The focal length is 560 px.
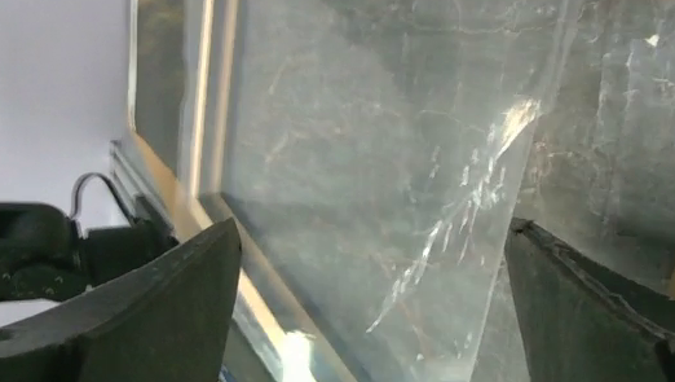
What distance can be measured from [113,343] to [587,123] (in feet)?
0.406

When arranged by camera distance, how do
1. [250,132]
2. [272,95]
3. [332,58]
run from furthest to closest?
[250,132]
[272,95]
[332,58]

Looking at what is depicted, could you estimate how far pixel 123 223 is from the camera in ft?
2.593

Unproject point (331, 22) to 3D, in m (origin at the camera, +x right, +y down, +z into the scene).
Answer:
(-0.002, -0.079, 0.259)

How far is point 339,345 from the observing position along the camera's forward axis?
0.272m

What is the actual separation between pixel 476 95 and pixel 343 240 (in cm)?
10.7

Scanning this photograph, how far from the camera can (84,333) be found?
0.078 meters

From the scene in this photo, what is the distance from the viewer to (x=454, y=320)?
198mm

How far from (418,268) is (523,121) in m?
0.075

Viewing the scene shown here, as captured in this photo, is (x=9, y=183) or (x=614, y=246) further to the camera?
(x=9, y=183)

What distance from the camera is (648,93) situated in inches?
5.08

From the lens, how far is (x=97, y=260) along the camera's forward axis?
0.528 meters

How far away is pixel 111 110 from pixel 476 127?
0.752 metres

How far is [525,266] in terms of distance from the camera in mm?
130

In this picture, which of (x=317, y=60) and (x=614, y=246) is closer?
(x=614, y=246)

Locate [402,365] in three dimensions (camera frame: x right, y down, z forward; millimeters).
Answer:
(27, 70, 228)

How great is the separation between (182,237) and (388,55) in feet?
1.052

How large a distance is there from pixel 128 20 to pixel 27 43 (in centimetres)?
18.5

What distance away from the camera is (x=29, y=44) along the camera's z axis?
2.469 ft

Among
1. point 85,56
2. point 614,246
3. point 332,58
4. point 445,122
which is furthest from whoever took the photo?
point 85,56

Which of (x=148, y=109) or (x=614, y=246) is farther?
(x=148, y=109)

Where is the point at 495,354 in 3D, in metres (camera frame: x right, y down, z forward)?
(0.052, 0.053, 0.181)

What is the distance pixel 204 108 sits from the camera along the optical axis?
0.400 metres
